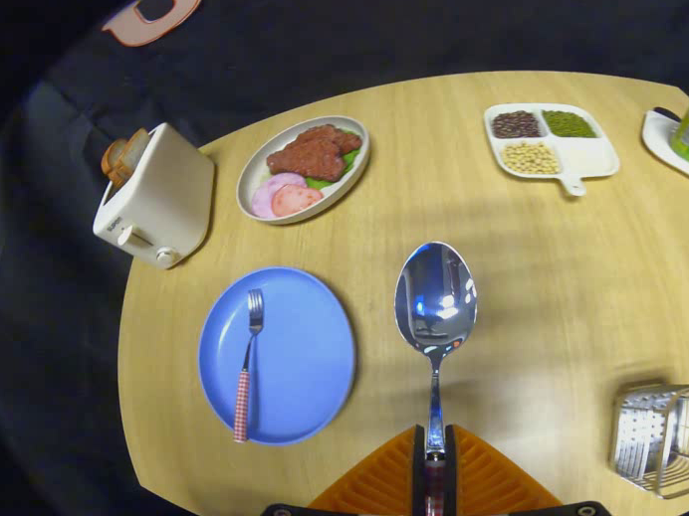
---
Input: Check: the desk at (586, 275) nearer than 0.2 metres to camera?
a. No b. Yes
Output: a
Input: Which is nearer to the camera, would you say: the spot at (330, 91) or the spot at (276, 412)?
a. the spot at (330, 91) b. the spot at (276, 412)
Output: b
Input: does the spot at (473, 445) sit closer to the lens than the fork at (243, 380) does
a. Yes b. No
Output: a
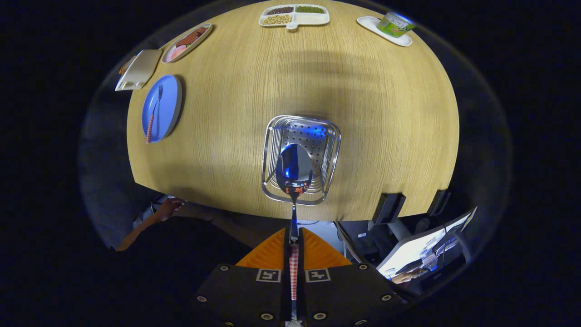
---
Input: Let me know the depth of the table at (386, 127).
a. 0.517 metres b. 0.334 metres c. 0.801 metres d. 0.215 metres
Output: d
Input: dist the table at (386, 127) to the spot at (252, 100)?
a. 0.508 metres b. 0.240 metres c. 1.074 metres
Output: b
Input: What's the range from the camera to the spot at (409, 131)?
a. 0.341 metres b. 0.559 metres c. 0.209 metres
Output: c
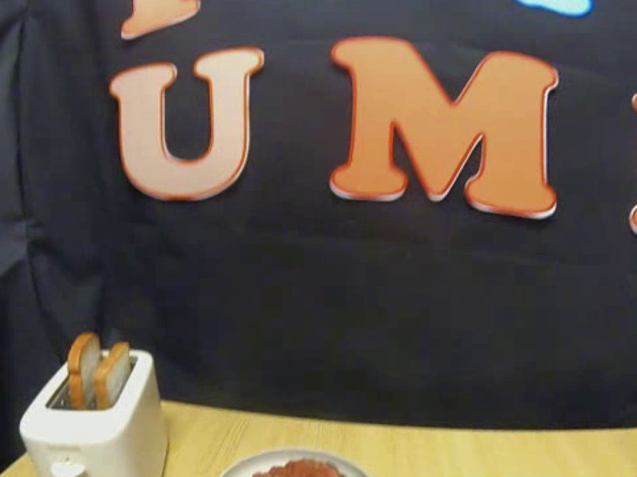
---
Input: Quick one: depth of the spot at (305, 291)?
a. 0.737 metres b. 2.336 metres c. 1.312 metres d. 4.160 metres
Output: a
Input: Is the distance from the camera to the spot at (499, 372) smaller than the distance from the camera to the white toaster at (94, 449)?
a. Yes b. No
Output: b
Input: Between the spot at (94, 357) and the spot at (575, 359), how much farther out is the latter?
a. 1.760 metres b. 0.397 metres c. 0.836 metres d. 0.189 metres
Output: d
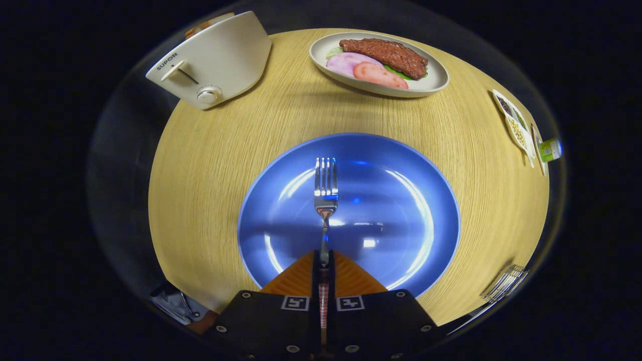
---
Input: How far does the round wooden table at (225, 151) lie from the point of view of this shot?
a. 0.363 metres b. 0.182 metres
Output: b
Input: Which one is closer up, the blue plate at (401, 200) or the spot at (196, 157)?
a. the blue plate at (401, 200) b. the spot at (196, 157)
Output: a
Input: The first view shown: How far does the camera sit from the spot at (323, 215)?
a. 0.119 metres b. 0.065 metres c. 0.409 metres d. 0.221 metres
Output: c
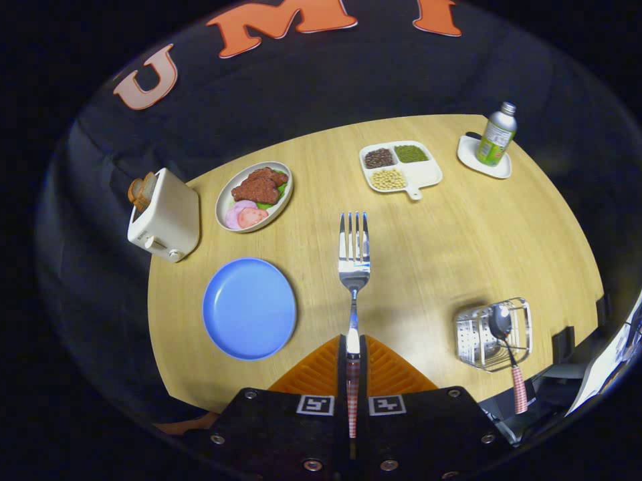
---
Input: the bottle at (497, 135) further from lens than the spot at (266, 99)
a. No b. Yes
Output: a
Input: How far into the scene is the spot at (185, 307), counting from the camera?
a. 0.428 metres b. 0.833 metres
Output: a
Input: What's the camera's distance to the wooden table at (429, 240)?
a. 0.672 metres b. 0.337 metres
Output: b
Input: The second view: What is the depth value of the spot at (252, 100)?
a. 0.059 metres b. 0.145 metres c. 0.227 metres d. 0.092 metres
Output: c
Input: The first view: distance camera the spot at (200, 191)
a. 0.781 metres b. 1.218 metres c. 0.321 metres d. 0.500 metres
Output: d
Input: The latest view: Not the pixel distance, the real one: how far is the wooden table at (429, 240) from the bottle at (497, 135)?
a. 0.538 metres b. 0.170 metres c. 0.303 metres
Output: c
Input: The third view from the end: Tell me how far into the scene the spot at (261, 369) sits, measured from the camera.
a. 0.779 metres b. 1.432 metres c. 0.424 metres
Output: a
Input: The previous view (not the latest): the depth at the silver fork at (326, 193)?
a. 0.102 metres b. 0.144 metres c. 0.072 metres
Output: b
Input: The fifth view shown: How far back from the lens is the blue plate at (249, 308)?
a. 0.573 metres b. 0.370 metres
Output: b
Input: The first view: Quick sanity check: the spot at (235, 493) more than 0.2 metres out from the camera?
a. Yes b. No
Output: a
